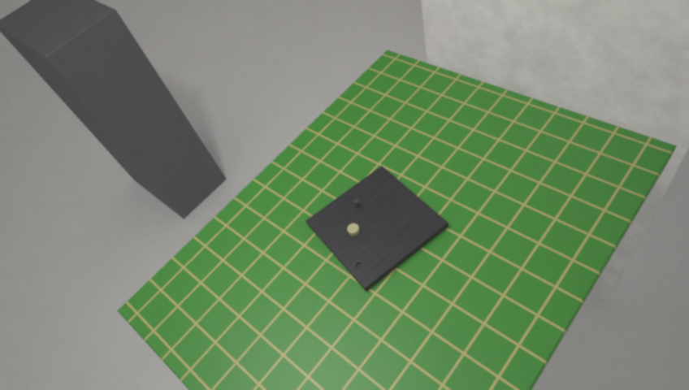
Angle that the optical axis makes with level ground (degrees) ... 51
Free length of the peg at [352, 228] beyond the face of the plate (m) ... 0.008
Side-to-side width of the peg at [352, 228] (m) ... 0.018
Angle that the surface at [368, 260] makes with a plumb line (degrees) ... 90
